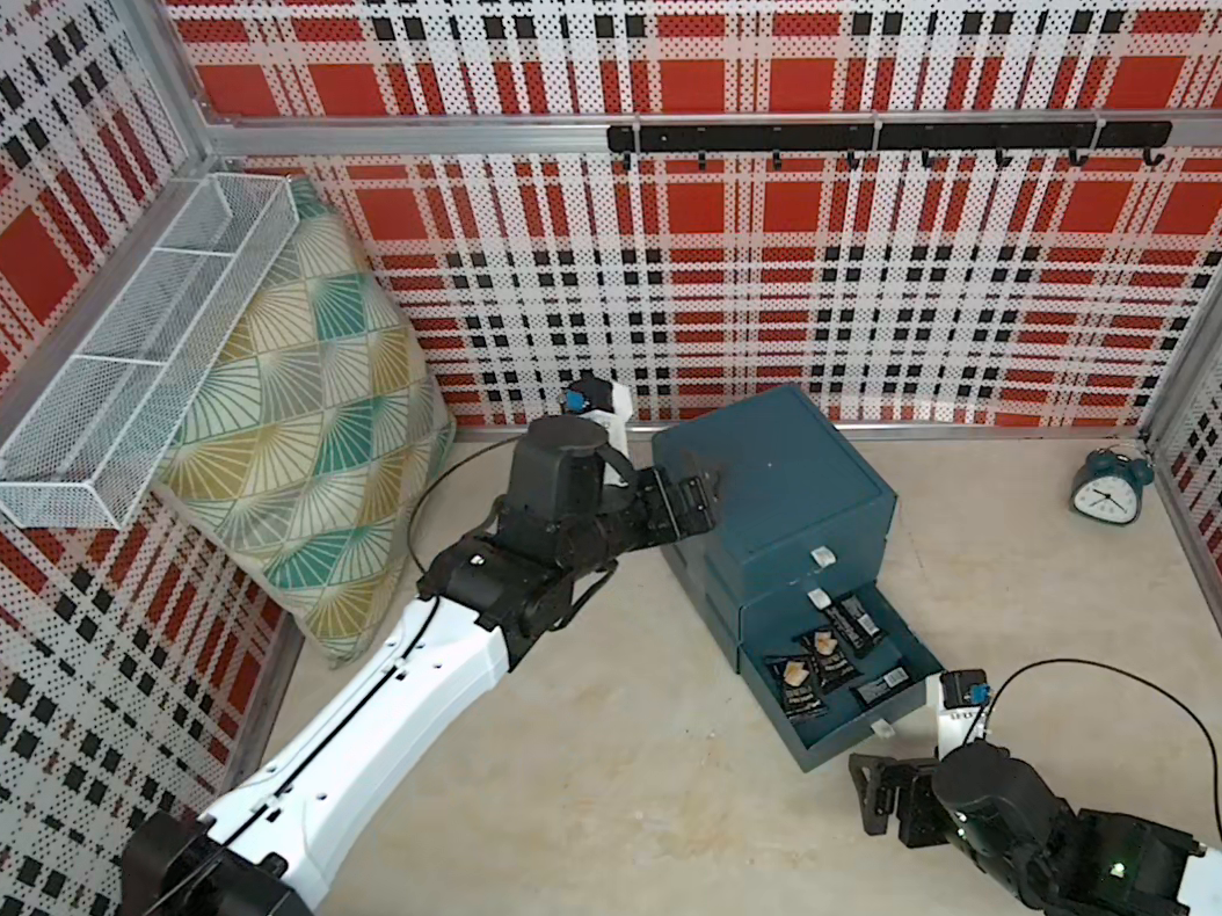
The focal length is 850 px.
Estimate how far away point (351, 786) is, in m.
0.45
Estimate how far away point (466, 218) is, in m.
1.02
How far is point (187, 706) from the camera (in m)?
0.90
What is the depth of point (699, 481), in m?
0.69
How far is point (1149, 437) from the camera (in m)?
1.26
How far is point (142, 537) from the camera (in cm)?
83.9
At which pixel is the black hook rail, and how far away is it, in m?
(1003, 138), 0.903 m
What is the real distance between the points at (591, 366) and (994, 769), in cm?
82.8
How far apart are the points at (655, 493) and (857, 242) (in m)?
0.55
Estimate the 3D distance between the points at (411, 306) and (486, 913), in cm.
75.2
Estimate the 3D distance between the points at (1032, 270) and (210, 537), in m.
1.00
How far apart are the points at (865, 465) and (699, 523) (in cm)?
28.0
